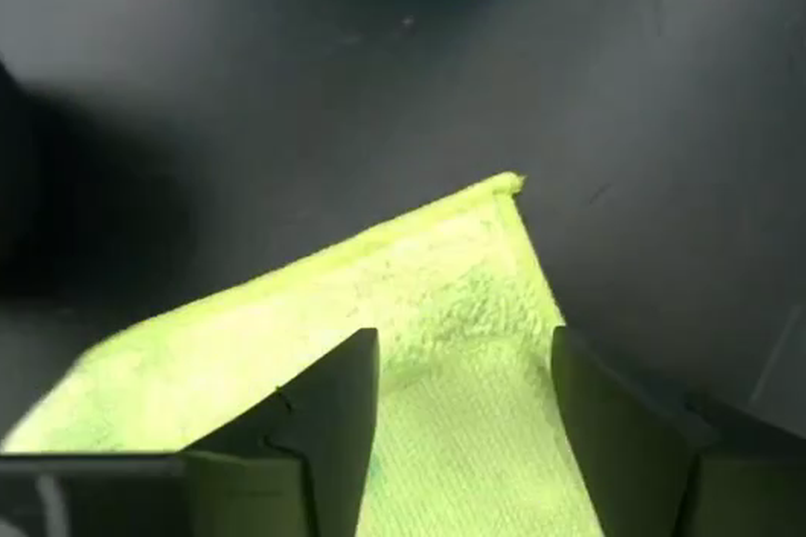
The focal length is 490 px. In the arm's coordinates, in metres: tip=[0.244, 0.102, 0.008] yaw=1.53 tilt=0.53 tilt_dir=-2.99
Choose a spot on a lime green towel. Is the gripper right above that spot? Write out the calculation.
Lime green towel: pixel (434, 278)
Going straight down, the gripper lands at: (469, 353)
Error right in the picture ≈ -0.009 m
Error up in the picture ≈ 0.019 m
Picture right, in the arm's axes = (cos(yaw), sin(yaw)) = (cos(1.53), sin(1.53)) = (0.041, 0.999)
Picture up, in the arm's axes = (-sin(yaw), cos(yaw)) = (-0.999, 0.041)
Move = error right × picture right + error up × picture up = -0.009 × (0.041, 0.999) + 0.019 × (-0.999, 0.041) = (-0.019, -0.008) m
Goal = tip + move = (0.244, 0.102) + (-0.019, -0.008) = (0.225, 0.094) m
Length of the move = √((-0.019)² + (-0.008)²) = 0.021 m
Lined up (within 0.02 m)? 0.021 ≥ 0.02, so no
